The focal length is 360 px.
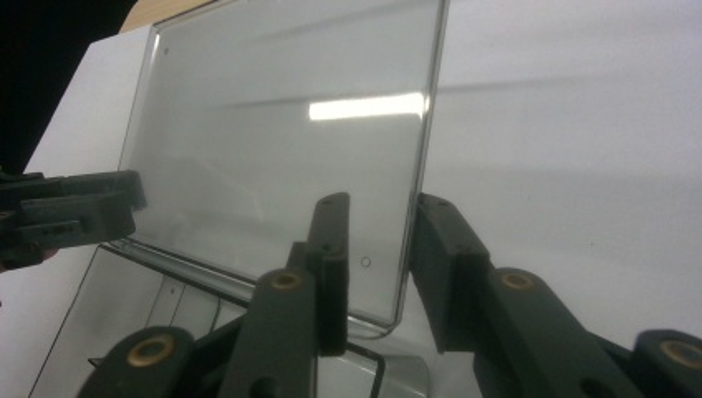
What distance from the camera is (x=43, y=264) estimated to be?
0.329m

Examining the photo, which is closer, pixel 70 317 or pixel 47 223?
pixel 47 223

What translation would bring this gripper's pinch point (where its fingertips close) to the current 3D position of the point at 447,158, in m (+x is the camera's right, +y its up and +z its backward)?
(0.033, 0.024, -0.044)

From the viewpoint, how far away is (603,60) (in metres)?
0.137

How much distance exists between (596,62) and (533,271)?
0.085 meters

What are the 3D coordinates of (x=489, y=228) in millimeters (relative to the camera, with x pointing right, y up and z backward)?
(53, -11, -137)

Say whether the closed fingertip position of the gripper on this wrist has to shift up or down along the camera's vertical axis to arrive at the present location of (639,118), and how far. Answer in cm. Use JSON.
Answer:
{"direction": "up", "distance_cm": 3.5}

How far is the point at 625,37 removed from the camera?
0.136 metres

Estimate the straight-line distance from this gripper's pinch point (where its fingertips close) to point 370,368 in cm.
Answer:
6.5

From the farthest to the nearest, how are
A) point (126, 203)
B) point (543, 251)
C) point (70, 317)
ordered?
point (70, 317)
point (126, 203)
point (543, 251)

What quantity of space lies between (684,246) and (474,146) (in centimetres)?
7.5

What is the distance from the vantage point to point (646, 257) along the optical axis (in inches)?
4.33

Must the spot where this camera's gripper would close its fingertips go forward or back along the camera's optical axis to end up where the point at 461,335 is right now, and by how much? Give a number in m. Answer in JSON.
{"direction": "back", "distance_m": 0.043}

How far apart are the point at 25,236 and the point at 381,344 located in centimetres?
16.6

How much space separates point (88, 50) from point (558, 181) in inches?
23.55

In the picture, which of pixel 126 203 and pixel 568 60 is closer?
pixel 568 60

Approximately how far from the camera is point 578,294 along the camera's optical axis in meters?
0.115

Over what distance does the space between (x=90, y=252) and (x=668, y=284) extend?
36.0 centimetres

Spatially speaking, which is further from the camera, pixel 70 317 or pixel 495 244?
pixel 70 317

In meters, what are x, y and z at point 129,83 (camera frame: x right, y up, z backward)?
(-0.231, 0.121, -0.374)

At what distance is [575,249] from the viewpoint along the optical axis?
0.394 feet

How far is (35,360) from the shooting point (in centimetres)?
27.6

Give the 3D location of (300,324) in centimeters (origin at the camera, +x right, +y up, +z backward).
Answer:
(-0.7, -1.9, -5.3)

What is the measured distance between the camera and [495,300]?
0.061 metres

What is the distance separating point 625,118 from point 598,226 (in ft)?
0.134

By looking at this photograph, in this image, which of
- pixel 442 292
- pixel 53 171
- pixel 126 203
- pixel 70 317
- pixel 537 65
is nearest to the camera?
pixel 442 292

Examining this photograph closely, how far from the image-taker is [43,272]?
1.060 feet
